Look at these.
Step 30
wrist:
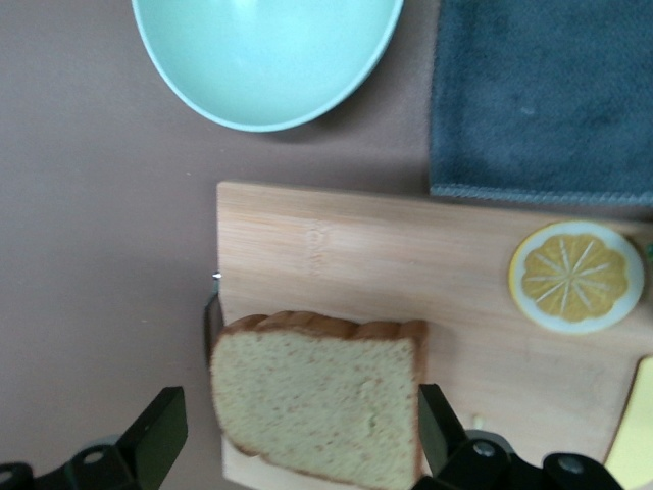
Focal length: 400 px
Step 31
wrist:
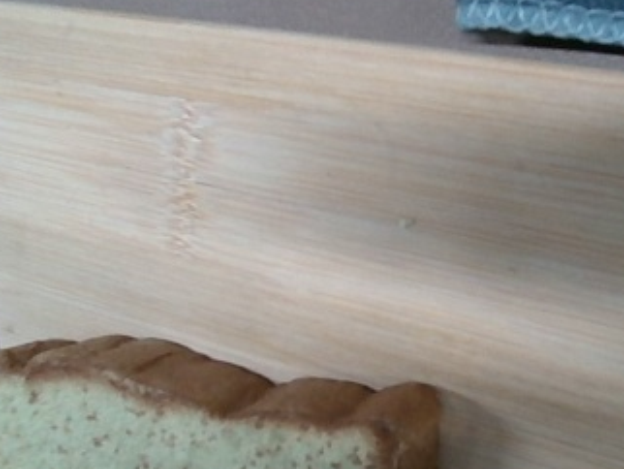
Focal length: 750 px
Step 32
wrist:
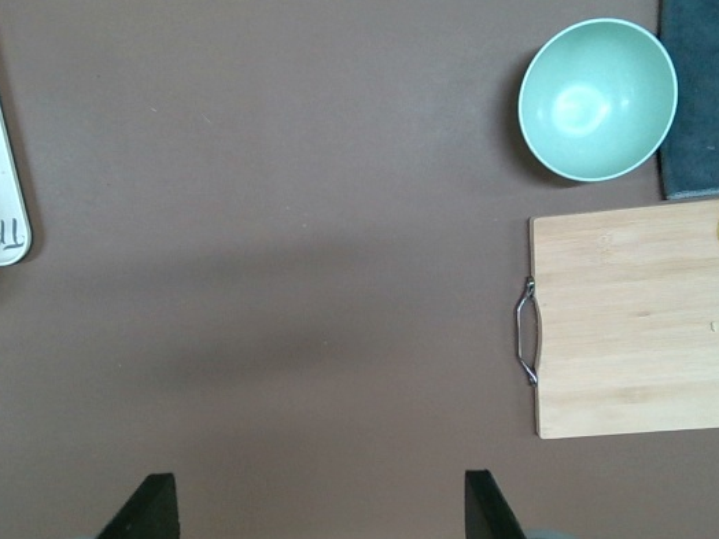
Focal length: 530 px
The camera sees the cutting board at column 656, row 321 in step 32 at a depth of 20.8 inches.
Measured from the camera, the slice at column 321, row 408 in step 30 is 9.8 inches away.
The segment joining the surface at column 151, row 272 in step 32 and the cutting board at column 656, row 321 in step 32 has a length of 20.6 inches.
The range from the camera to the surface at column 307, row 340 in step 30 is 9.4 inches.
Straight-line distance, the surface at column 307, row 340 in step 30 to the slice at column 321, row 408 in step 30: 1.9 inches.
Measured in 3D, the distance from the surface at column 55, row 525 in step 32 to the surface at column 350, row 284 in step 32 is 18.5 inches.
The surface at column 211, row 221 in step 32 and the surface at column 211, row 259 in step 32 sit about 1.6 inches from each other.
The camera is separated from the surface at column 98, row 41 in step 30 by 10.4 inches.
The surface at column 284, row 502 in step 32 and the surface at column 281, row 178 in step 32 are 14.4 inches apart.
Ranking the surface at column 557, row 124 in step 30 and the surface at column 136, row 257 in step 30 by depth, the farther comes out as the surface at column 136, row 257 in step 30.
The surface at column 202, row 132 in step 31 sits 6.9 inches from the camera.
